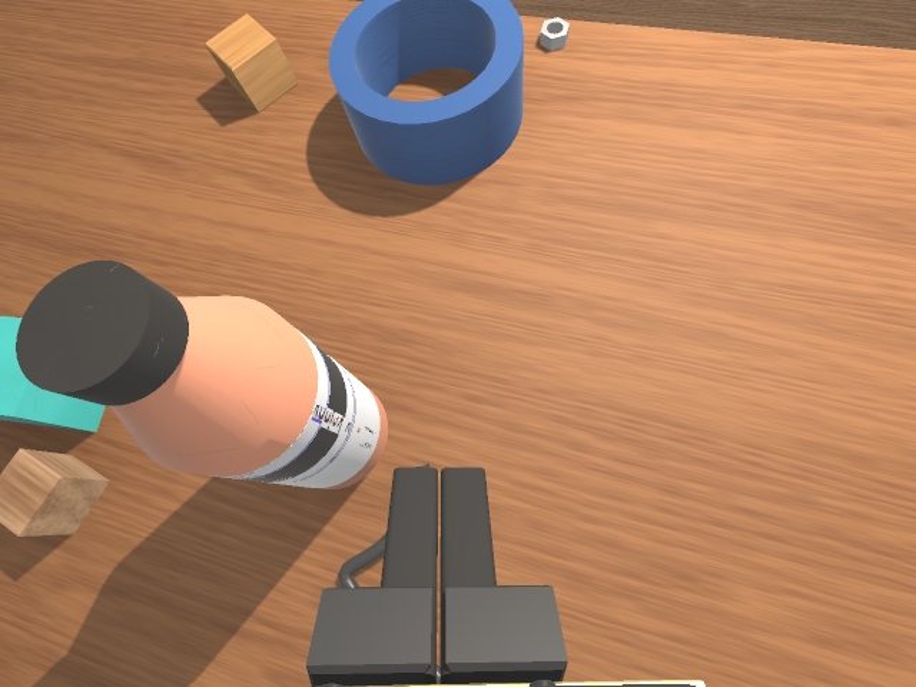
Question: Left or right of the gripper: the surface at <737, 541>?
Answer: Right.

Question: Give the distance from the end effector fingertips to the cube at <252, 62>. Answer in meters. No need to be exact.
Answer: 0.29 meters.

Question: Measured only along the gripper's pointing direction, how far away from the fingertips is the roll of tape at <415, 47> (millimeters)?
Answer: 257 millimeters.

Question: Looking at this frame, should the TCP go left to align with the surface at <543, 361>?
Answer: No.

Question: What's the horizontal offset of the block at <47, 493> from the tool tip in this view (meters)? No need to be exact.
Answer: Left 0.18 meters.

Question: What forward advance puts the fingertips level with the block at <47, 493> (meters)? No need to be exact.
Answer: 0.07 meters.

